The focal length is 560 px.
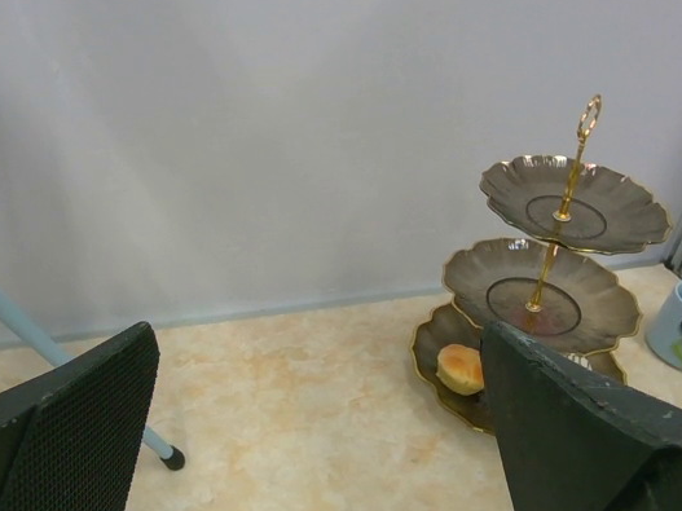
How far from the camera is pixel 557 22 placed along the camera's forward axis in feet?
2.258

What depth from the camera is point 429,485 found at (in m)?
0.559

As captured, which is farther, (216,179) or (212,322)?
(212,322)

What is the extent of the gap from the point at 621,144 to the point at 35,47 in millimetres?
760

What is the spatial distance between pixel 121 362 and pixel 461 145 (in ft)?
2.230

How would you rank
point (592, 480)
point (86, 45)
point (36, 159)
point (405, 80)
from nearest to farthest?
point (592, 480) < point (86, 45) < point (36, 159) < point (405, 80)

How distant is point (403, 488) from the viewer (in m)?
0.555

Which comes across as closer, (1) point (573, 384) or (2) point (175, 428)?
(1) point (573, 384)

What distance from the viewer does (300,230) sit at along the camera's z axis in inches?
29.46

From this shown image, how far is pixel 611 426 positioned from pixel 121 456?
0.317 ft

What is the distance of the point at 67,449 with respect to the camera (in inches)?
3.69

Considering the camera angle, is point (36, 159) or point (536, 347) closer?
point (536, 347)

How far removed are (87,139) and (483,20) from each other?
0.473 m

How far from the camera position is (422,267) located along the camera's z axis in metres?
0.839

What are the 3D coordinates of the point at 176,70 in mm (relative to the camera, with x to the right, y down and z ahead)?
(-178, -199, 597)

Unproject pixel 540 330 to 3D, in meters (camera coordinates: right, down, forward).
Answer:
(0.204, 0.077, 0.581)

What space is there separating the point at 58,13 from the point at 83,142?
0.134 m

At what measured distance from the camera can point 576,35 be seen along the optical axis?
0.706 metres

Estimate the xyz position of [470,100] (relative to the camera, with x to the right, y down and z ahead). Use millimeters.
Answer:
(162, -196, 713)

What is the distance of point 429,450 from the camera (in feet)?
1.956

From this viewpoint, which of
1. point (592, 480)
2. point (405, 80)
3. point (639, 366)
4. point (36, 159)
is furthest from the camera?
point (639, 366)

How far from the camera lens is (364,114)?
0.684 m

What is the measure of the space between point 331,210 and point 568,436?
656 millimetres
